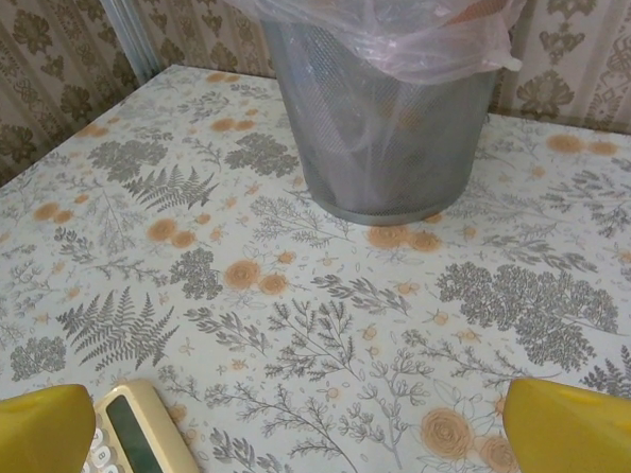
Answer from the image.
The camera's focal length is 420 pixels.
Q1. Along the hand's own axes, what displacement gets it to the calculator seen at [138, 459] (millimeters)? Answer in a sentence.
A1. Go 127 mm to the left, 230 mm down and 162 mm forward.

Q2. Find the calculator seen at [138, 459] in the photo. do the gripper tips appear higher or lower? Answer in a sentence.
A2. The gripper tips are higher in the photo.

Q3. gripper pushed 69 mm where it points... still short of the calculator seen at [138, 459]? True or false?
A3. true

